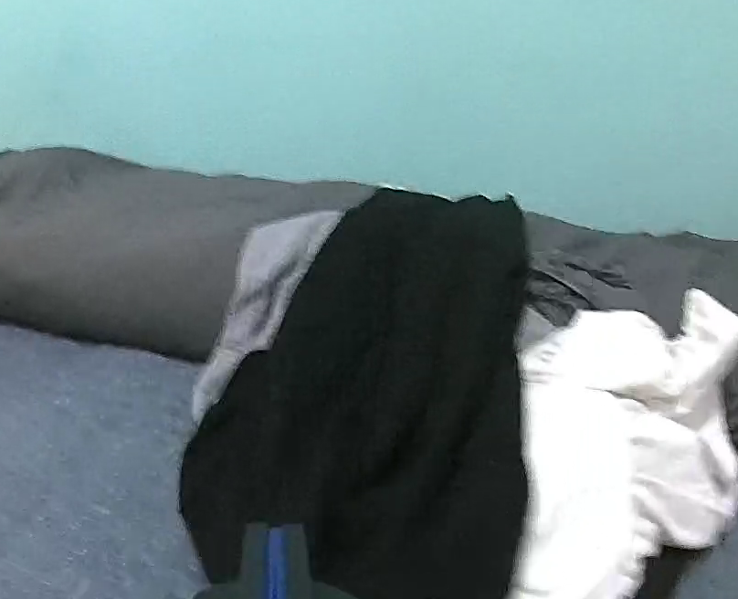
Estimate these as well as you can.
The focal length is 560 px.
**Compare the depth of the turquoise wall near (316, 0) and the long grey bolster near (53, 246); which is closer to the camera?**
The long grey bolster

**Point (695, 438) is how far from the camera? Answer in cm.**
About 48.0 centimetres

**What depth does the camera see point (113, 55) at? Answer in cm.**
About 90.1 centimetres

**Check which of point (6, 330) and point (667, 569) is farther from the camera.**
Point (6, 330)

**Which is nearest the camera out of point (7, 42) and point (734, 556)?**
Point (734, 556)

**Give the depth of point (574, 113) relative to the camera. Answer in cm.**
About 84.6 centimetres

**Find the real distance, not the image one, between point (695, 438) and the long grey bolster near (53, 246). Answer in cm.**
About 80.9 centimetres

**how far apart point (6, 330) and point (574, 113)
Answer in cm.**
About 94.0 centimetres

